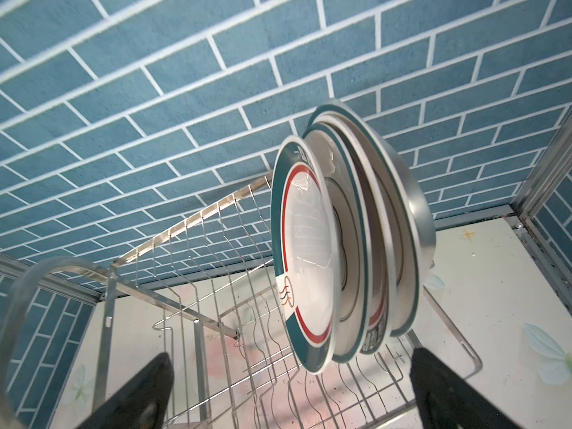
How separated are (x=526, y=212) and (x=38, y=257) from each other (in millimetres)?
1147

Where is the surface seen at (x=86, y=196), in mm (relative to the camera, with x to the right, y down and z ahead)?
(-374, -30, 452)

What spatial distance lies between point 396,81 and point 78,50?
1.282ft

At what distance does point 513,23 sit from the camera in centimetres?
29.0

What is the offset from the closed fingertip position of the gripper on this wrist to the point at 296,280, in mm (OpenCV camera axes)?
(11, 14, 166)

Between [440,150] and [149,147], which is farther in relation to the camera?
[440,150]

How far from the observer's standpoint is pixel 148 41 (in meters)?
0.279

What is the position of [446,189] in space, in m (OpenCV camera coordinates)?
(0.336, -0.048, 0.504)

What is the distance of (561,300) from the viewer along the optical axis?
426 millimetres

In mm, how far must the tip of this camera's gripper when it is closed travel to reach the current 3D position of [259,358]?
479

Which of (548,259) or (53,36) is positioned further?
(548,259)

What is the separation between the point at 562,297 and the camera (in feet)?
1.402

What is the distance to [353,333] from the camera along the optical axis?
162 millimetres

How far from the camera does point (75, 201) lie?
0.461 metres

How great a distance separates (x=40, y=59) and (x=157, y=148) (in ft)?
0.480

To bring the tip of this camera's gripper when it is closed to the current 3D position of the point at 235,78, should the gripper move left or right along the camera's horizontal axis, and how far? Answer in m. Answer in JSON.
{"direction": "left", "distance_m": 0.065}

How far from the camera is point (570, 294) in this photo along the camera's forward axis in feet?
1.400

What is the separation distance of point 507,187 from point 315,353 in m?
0.573

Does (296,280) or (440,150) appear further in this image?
(440,150)

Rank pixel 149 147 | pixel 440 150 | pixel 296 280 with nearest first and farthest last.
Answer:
pixel 296 280 → pixel 149 147 → pixel 440 150

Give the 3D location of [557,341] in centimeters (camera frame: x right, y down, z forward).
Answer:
(44.8, 19.6, 38.9)

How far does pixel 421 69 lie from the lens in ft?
1.059

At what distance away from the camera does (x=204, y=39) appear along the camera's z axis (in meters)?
0.281

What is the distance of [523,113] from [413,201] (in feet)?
1.375

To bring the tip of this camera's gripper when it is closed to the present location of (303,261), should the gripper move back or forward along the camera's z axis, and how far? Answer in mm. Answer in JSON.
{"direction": "forward", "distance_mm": 151}

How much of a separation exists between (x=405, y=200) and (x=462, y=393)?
85mm

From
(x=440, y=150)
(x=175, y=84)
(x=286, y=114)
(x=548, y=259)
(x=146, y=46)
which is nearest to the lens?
(x=146, y=46)
